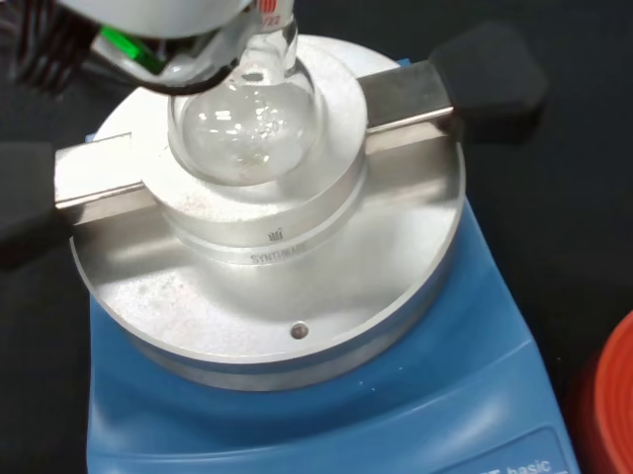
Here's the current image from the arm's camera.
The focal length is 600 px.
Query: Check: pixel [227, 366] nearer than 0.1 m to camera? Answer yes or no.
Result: no
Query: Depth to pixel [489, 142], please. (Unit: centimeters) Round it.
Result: Approximately 21 cm.
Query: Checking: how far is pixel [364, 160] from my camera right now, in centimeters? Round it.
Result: That's 20 cm.
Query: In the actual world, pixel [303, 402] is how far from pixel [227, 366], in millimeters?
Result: Around 37 mm.
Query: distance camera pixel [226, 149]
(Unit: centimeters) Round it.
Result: Looks like 19 cm.
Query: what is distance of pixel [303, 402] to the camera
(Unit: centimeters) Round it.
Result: I'd estimate 21 cm.
